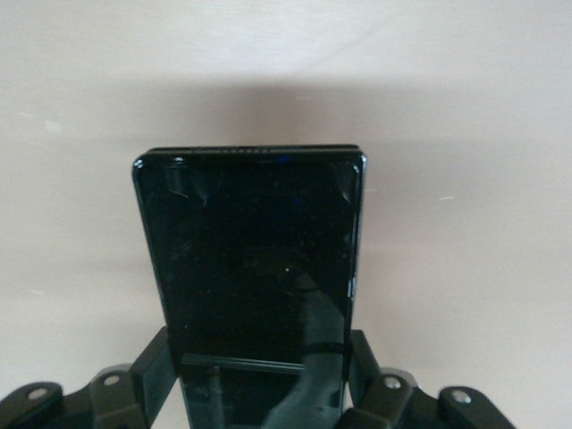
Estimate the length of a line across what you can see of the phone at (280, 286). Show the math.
Actual size ≈ 7.0 cm
Opposite edges: (158, 286), (355, 286)
Size in the image = 355 − 158 = 197 px
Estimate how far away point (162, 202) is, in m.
0.110
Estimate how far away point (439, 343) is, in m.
0.232
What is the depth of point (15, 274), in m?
0.213
